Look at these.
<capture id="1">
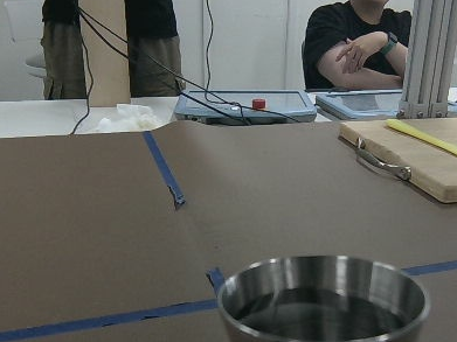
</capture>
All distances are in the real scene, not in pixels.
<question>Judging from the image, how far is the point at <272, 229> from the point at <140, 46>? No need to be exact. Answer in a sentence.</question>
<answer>It comes to 1278 millimetres.</answer>
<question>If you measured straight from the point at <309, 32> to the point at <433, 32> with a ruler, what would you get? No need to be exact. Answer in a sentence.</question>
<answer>They're about 1183 millimetres apart.</answer>
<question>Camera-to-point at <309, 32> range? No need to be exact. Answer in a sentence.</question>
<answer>The point at <309, 32> sits about 1866 millimetres away.</answer>
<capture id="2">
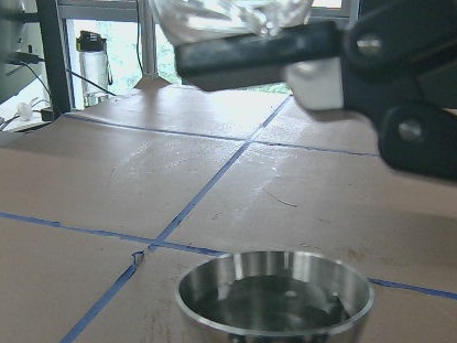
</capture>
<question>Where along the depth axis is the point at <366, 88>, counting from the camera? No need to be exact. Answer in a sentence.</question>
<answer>The camera is 114 millimetres from the point at <366, 88>.</answer>
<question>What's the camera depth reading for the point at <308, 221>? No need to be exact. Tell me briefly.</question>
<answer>649 millimetres from the camera.</answer>
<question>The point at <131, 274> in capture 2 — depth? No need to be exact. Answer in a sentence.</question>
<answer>The depth is 528 millimetres.</answer>
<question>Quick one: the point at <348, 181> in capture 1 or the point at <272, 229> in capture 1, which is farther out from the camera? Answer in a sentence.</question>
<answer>The point at <348, 181> in capture 1 is more distant.</answer>
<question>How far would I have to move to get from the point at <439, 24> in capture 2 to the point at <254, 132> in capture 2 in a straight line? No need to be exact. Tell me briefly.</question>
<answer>Around 891 millimetres.</answer>
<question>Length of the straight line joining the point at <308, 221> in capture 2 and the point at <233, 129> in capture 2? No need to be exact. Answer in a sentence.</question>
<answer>That's roughly 401 millimetres.</answer>
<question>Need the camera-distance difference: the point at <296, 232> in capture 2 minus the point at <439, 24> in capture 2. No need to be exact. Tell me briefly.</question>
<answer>Around 512 millimetres, I think.</answer>
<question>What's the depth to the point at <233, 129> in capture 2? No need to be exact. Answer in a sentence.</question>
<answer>Its depth is about 1011 millimetres.</answer>
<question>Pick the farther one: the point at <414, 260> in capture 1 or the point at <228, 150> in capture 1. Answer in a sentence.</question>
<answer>It's the point at <228, 150> in capture 1.</answer>
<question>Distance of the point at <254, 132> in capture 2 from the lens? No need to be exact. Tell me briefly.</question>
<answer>Looks like 998 millimetres.</answer>
